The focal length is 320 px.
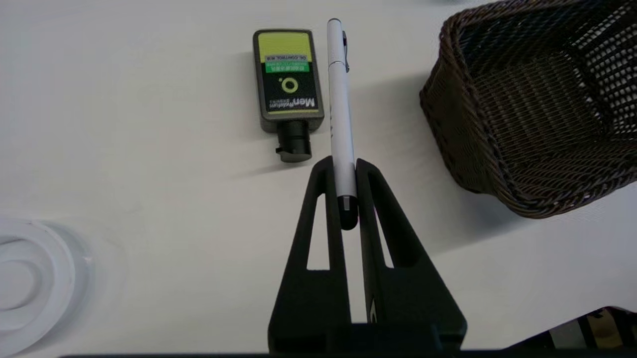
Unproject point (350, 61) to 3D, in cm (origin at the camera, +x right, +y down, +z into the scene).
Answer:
(3.2, -14.5, 38.4)

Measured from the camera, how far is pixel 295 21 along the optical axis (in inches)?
14.99

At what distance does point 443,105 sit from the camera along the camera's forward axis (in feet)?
1.104

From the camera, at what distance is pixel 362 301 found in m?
0.325

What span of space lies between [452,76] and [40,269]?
1.277ft

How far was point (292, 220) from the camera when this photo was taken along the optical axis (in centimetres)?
33.1

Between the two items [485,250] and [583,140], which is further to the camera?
[583,140]

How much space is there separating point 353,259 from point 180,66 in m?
0.275

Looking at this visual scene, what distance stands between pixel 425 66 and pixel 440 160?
0.124 m

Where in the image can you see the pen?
[340,104]

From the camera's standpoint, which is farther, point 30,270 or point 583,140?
point 583,140

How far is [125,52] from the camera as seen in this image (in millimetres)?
332

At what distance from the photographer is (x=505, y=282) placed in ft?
1.189

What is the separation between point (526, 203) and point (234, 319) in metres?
0.282

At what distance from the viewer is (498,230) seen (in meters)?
0.375

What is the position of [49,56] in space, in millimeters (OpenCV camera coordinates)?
(-272, -126, 316)

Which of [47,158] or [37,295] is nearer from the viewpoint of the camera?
[37,295]

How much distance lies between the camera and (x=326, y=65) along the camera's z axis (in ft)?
1.231
